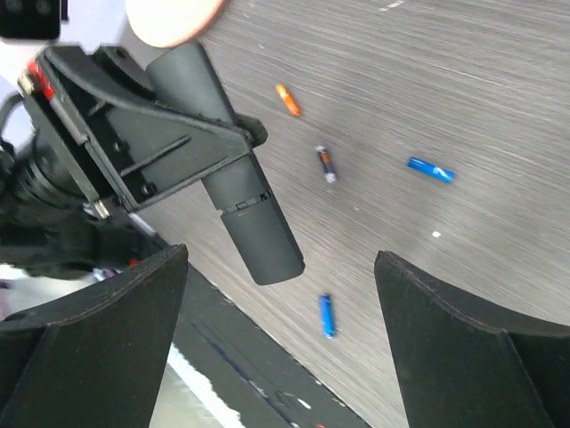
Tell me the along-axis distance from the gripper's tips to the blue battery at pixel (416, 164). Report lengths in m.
Something like 0.162 meters.
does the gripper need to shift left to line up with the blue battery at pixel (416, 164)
No
